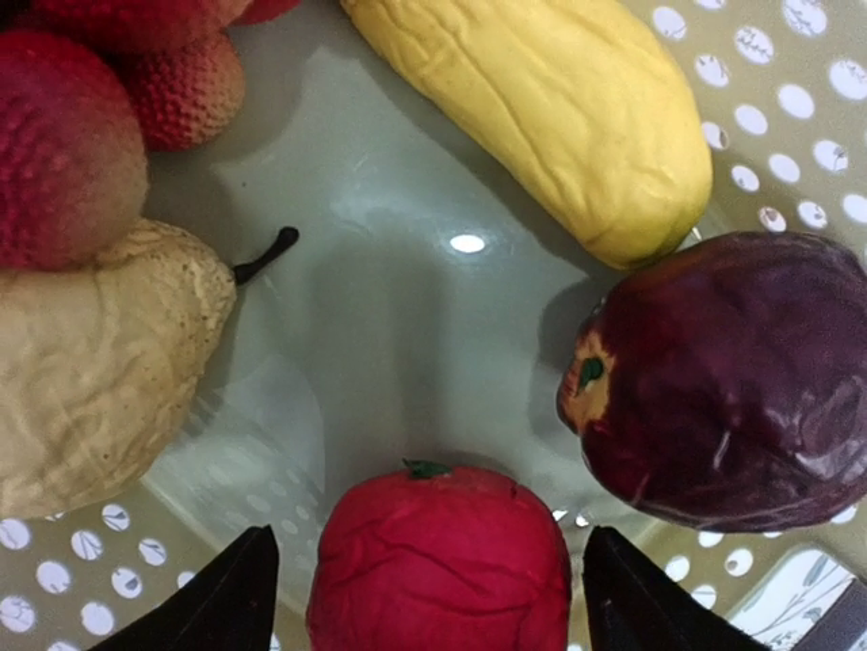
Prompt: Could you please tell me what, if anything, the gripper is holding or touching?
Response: The gripper has a red, wrinkled artificial fruit with a small green stem mark between its two dark fingers.

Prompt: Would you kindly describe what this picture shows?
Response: The picture shows several artificial fruits in red, yellow, beige and dark purple in a pale container with perforated sides, with two dark gripper fingers at the bottom edge.

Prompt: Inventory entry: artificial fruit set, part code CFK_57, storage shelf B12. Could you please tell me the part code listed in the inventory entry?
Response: The part code listed is CFK_57.

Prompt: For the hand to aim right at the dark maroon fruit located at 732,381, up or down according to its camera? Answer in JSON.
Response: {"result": "up"}

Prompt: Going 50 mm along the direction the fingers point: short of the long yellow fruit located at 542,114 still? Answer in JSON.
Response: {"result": false}

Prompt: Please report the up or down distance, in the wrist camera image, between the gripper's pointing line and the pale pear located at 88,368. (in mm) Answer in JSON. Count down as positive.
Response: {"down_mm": -52}

